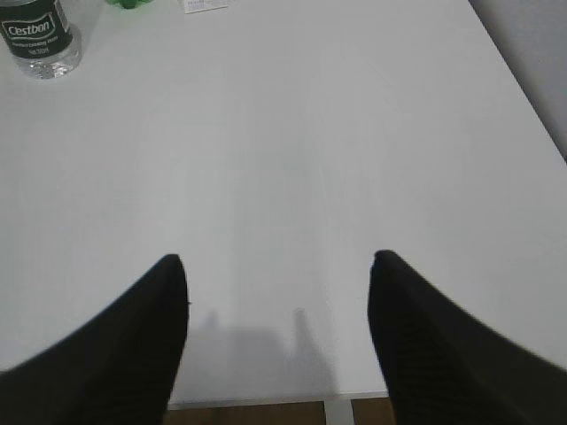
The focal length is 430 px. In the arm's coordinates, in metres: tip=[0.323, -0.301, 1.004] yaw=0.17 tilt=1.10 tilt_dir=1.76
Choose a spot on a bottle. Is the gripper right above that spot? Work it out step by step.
Bottle: at (44, 44)
Spot straight below the gripper: (288, 418)
Gap right in the image ≈ -0.196 m
Gap up in the image ≈ 0.277 m
Image right, in the arm's axes = (cos(yaw), sin(yaw)) = (cos(0.17), sin(0.17)) = (0.986, 0.169)
Image up, in the arm's axes = (-sin(yaw), cos(yaw)) = (-0.169, 0.986)
Move = gap right × image right + gap up × image up = -0.196 × (0.986, 0.169) + 0.277 × (-0.169, 0.986) = (-0.240, 0.240) m
Goal = tip + move = (0.323, -0.301) + (-0.240, 0.240) = (0.083, -0.061) m
Distance to move = √((-0.240)² + 0.240²) = 0.339 m
Lined up (within 0.02 m)? 0.339 ≥ 0.02, so no
